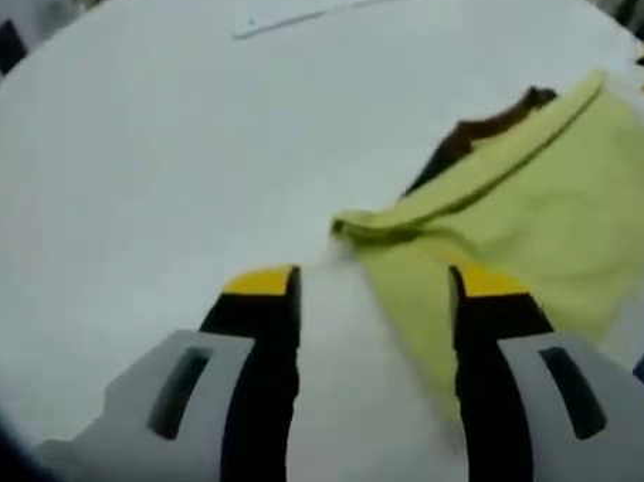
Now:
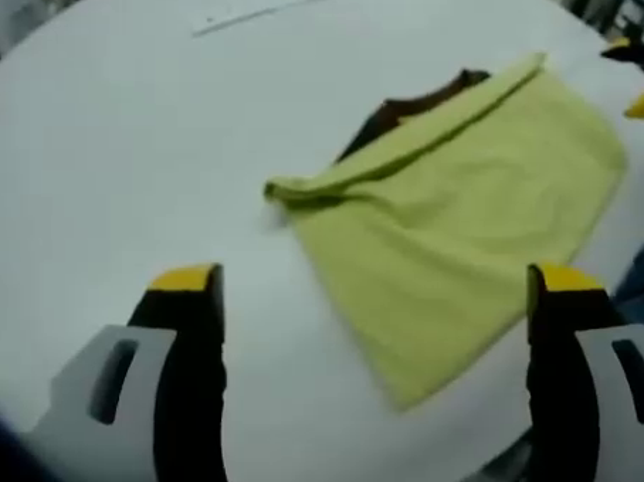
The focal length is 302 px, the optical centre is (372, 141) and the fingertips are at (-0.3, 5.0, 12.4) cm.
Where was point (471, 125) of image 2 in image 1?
[542, 151]
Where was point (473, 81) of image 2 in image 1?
[541, 101]
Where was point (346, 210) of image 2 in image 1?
[421, 246]
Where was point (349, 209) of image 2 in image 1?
[424, 244]
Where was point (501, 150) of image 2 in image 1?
[571, 179]
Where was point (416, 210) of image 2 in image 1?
[492, 245]
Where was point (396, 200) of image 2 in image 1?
[473, 235]
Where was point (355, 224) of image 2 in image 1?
[431, 261]
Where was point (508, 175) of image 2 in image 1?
[578, 206]
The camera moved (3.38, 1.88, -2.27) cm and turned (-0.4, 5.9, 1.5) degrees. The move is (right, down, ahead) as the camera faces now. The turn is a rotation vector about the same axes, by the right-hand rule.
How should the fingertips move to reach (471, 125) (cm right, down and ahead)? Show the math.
In image 1: (542, 151)
Lens distortion: too large to triangulate
Depth by eye ≈ 28.5 cm
Right of the camera ≈ 9.7 cm
Down from the camera ≈ -1.6 cm
Offset = (right, down, depth) - fingertips = (9.7, -1.6, 28.5) - (-0.3, 5.0, 12.4) = (10.0, -6.6, 16.1) cm
Would closing now pinch that exact spot? no
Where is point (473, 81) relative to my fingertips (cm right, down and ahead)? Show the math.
In image 1: (541, 101)
Lens distortion: too large to triangulate
Depth by eye ≈ 32.4 cm
Right of the camera ≈ 11.4 cm
Down from the camera ≈ -6.8 cm
Offset = (right, down, depth) - fingertips = (11.4, -6.8, 32.4) - (-0.3, 5.0, 12.4) = (11.7, -11.8, 20.0) cm
Would closing now pinch that exact spot? no
